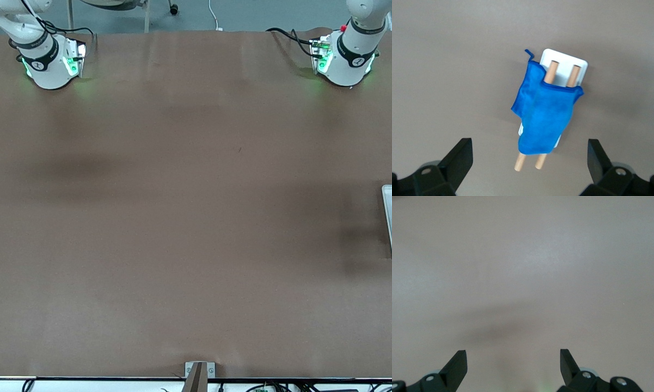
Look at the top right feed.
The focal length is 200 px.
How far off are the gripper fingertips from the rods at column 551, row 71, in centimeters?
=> The rods at column 551, row 71 is 19.3 centimeters away.
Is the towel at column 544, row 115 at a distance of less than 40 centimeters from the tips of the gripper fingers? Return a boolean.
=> True
